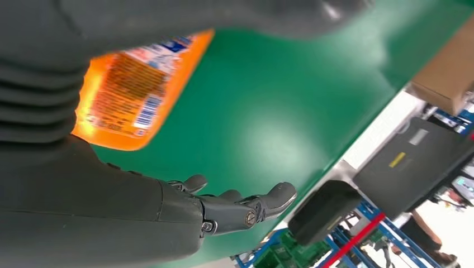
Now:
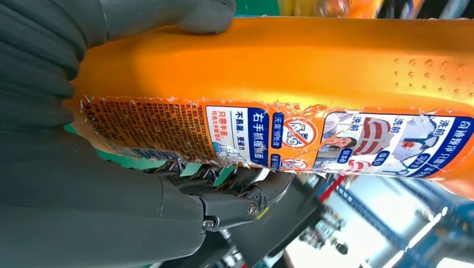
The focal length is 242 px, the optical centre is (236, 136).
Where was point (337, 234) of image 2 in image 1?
out of view
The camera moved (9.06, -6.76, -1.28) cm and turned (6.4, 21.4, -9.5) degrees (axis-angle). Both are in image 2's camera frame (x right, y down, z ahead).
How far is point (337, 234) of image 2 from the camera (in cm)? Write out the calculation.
Same point in image 1: out of view, so can't triangulate
Depth by eye ≈ 358.1 cm
